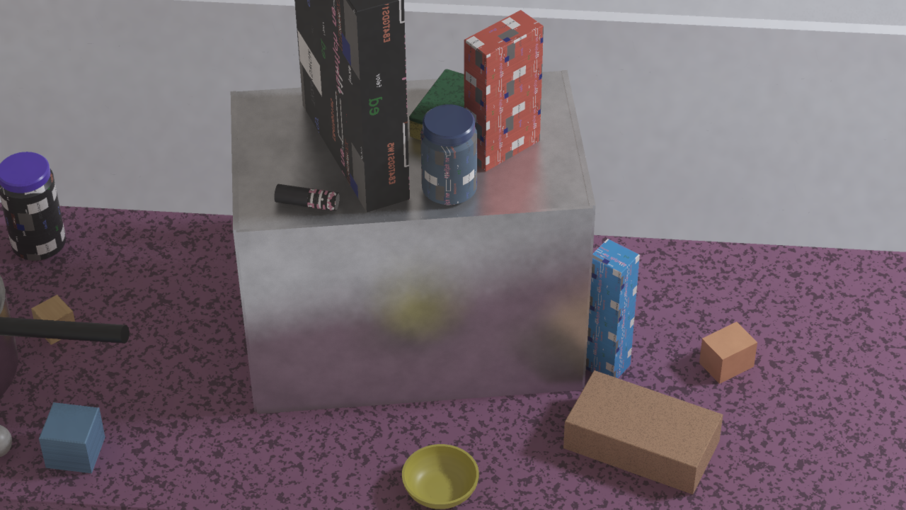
[request] Is the breadth of the block at <727, 352> smaller than 0.13 ft? Return a boolean.
[reply] false
[request] 0.45 ft: is the jar at <449, 154> wider than that? Return a boolean.
[reply] false
